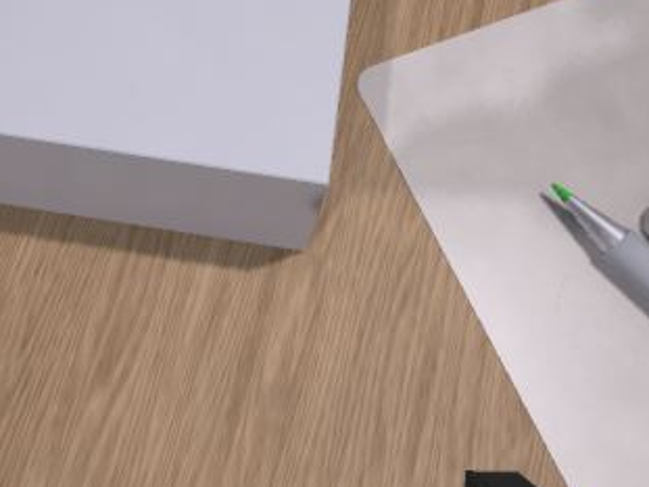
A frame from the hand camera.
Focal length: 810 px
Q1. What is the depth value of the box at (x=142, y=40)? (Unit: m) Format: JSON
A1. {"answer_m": 0.322}

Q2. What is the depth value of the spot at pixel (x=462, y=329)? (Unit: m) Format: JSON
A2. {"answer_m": 0.385}

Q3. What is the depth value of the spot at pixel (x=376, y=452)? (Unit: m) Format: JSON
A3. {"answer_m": 0.361}

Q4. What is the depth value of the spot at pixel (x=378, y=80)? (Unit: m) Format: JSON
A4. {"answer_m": 0.423}

